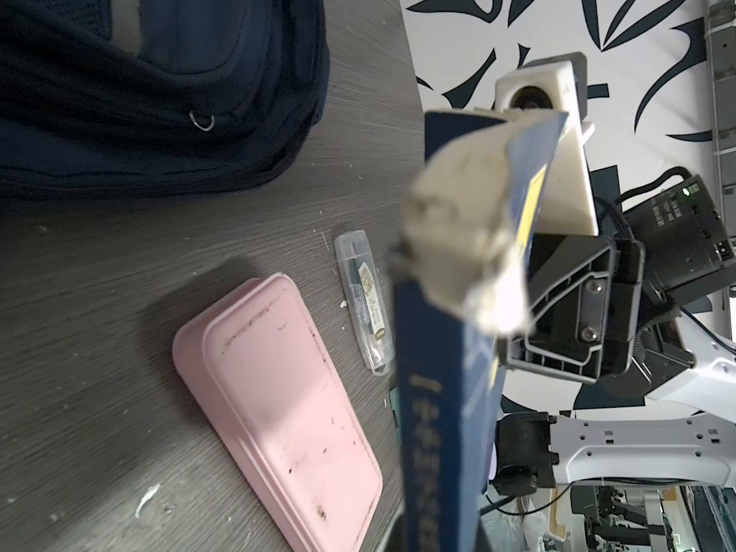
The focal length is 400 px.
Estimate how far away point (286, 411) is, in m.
0.25
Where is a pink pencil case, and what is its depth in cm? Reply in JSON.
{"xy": [250, 354], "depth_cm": 23.3}
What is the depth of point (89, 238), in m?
0.19
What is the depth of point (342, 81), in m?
0.44
